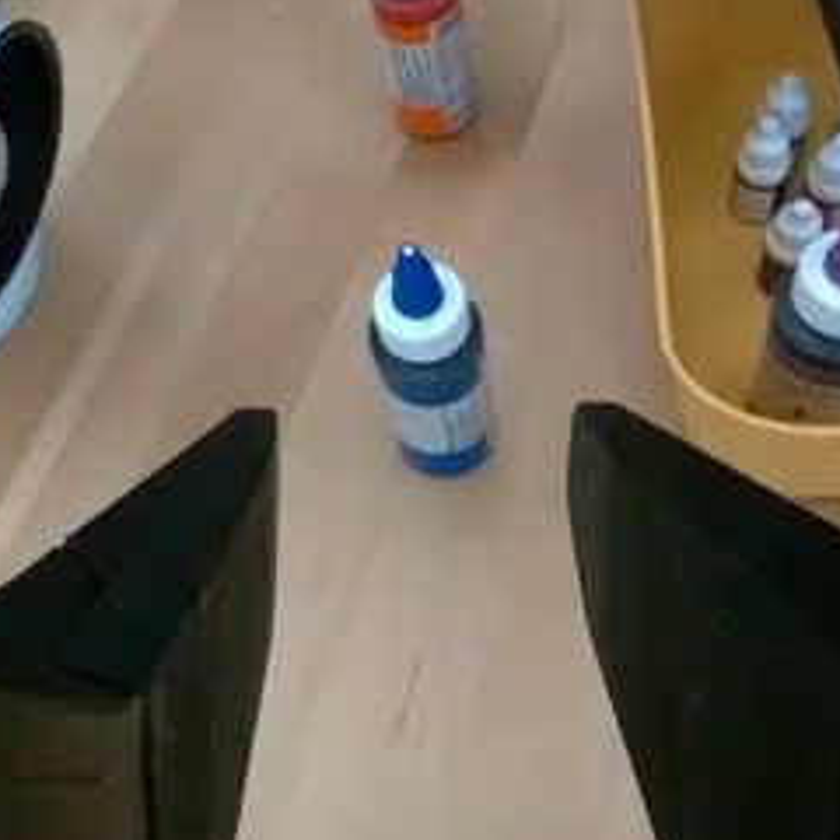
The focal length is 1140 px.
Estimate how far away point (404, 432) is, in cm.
37.2
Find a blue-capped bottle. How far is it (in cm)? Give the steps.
Position in the image: (425, 327)
Endpoints: (379, 366), (480, 354)
Span in pixels = √((480 − 379)² + (366 − 354)²) = 102 px
Real span ≈ 3.0 cm
Distance = focal length × real span ÷ span in pixels = 1140 × 3.0 ÷ 102 = 33.5 cm
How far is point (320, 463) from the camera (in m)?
0.41
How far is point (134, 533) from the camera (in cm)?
7.8
